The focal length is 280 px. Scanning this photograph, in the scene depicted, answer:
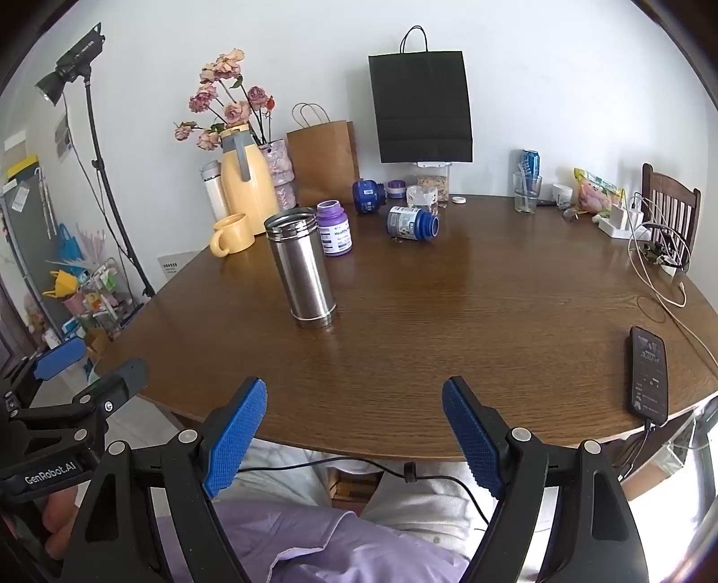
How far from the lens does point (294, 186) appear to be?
83.6 centimetres

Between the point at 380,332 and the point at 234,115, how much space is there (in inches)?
27.01

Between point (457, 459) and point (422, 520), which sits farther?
point (422, 520)

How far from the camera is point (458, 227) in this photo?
56.9 centimetres

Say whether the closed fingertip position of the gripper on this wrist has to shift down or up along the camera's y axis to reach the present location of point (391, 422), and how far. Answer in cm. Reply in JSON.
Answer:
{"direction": "down", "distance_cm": 7.6}

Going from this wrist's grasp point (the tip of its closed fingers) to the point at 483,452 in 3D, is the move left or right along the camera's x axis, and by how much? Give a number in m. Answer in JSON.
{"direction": "right", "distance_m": 0.038}

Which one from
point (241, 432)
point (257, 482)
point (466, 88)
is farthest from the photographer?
point (466, 88)

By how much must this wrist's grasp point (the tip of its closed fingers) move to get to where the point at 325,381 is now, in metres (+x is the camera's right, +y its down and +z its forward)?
(-0.035, 0.049, 0.165)

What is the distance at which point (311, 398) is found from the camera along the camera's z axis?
0.28 meters

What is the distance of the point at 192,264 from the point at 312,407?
577 millimetres

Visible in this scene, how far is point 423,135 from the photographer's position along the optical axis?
601mm

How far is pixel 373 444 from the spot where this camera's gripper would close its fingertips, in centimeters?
13.5

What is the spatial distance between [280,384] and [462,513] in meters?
0.27

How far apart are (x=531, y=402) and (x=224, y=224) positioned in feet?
2.41

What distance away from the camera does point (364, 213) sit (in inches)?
27.90

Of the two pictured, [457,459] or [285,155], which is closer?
[457,459]

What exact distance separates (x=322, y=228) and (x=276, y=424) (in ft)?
1.16

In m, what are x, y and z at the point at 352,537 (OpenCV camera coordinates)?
(-0.003, 0.194, 0.169)

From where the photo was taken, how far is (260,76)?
63.0 cm

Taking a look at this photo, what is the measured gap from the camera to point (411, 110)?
22.39 inches

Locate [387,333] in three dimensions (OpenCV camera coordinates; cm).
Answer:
(3.8, 3.7, 34.1)

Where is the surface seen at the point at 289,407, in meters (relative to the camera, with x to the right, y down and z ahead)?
(-0.070, 0.109, 0.271)

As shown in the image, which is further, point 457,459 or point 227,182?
point 227,182

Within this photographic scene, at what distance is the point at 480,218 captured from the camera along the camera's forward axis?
60.8 cm

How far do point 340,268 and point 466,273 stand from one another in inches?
8.54

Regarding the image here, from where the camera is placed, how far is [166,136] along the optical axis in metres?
0.79

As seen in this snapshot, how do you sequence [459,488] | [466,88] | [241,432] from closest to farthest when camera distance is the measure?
[241,432]
[459,488]
[466,88]
